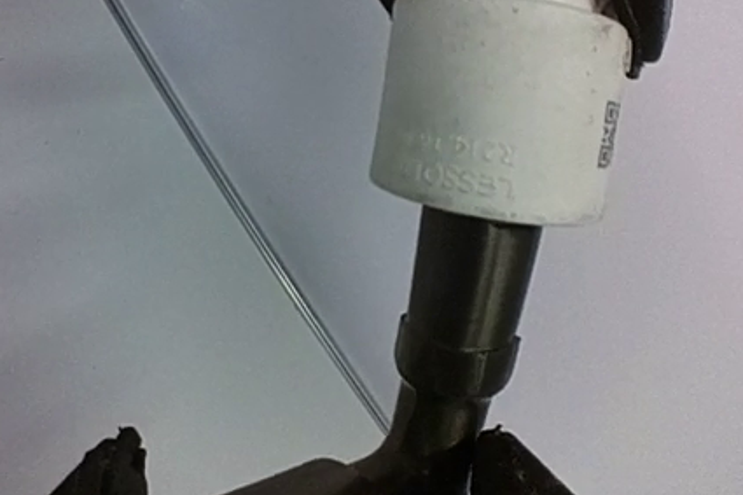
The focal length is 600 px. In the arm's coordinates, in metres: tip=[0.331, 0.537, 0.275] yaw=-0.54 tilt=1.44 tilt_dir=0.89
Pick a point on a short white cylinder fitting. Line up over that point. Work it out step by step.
Short white cylinder fitting: pixel (509, 67)
Where the gripper would land: (317, 466)
Offset right in the picture ≈ -0.030 m, ignoring height (the point only appears right of the landing spot because of the viewpoint)
Offset up in the picture ≈ 0.021 m
Picture right, in the arm's axes = (cos(yaw), sin(yaw)) = (cos(-0.54), sin(-0.54)) = (0.858, -0.514)
Picture up, in the arm's axes = (-sin(yaw), cos(yaw)) = (0.514, 0.858)
Move = offset right * picture right + offset up * picture up = -0.030 * (0.858, -0.514) + 0.021 * (0.514, 0.858) = (-0.015, 0.033) m
New position = tip + move = (0.331, 0.537) + (-0.015, 0.033) = (0.316, 0.570) m
Distance to move = sqrt((-0.015)^2 + 0.033^2) = 0.036 m
Lined up to begin with (within 0.02 m)? 0.036 >= 0.02, so no
